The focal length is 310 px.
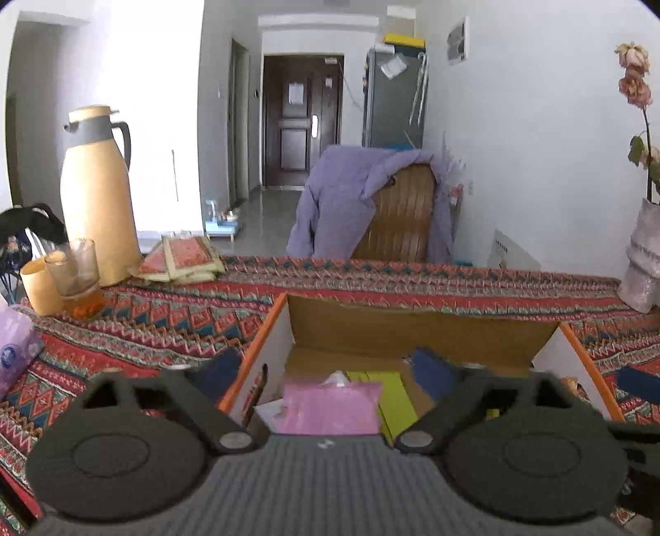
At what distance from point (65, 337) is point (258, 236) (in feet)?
7.984

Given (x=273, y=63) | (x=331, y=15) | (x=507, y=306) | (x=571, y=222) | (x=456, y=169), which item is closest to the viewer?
(x=507, y=306)

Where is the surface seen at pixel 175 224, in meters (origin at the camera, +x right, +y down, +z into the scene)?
(-1.375, -0.462, 2.544)

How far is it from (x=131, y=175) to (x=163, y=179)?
1.188 feet

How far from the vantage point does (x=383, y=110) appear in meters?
2.544

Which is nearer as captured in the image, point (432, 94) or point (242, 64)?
point (432, 94)

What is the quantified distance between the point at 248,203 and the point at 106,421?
12.618ft

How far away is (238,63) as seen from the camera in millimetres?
3037

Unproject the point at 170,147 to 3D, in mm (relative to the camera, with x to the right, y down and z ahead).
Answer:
(-1335, -1089, 2233)

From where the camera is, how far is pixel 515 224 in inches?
47.09

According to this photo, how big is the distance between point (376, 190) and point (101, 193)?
0.845 m

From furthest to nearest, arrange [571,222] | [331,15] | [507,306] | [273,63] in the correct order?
[273,63] > [331,15] > [571,222] > [507,306]

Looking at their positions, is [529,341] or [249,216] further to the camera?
[249,216]

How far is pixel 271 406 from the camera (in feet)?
0.760

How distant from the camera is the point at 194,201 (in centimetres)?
246.1

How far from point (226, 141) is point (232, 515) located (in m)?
3.416

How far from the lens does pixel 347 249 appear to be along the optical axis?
1.096m

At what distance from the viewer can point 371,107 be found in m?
2.538

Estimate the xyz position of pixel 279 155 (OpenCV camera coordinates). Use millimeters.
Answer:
(-714, -1765, 4299)

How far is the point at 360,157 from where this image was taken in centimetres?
103.3

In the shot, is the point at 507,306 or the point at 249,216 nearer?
the point at 507,306

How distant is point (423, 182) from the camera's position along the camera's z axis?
39.92 inches

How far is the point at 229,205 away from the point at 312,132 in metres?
1.811
